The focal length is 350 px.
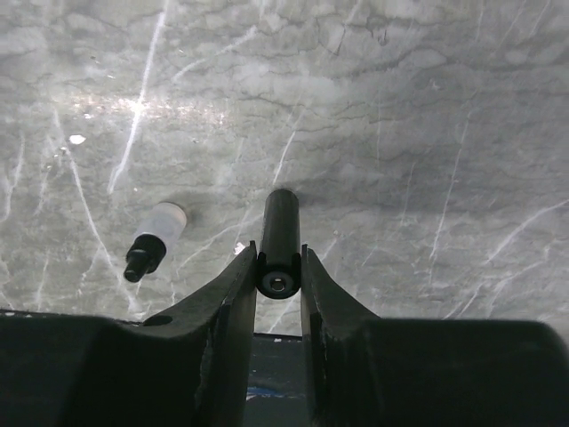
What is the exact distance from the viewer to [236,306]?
0.312ft

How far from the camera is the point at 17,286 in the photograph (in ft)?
0.777

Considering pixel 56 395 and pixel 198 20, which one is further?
pixel 198 20

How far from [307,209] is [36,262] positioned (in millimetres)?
181

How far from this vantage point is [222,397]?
8.0 cm

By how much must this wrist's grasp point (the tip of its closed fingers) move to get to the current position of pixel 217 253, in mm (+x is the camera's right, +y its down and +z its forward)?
(-40, 8, 68)

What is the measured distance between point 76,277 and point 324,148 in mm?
184

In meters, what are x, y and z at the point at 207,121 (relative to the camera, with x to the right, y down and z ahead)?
(-0.042, -0.045, 0.176)

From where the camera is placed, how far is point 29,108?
0.575 feet

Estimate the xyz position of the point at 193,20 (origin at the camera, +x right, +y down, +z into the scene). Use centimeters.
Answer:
(-4.3, -8.4, 15.4)

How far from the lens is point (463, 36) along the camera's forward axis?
0.153 metres

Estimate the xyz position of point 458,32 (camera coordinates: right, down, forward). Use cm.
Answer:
(7.4, -7.9, 15.2)

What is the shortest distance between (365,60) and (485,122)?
2.67 inches

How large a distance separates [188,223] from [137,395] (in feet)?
0.546

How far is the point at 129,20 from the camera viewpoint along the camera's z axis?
0.154 metres

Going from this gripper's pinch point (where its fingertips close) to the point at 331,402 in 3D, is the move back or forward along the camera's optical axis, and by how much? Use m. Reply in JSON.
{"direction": "back", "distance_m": 0.087}

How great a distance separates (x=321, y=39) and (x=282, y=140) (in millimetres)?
50

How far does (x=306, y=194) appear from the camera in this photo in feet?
0.637

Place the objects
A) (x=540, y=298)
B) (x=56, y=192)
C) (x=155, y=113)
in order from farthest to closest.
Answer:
(x=540, y=298) → (x=56, y=192) → (x=155, y=113)

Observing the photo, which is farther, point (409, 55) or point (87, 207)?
point (87, 207)

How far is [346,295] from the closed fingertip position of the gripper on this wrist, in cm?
6.0

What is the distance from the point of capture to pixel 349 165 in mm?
185

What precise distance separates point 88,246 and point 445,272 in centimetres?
22.5

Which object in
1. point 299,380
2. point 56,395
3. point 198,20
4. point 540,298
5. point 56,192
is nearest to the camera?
point 56,395

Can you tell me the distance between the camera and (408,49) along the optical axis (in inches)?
6.15

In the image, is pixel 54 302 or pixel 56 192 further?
pixel 54 302

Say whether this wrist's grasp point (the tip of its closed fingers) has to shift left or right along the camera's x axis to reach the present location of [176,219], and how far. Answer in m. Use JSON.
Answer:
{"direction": "left", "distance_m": 0.058}
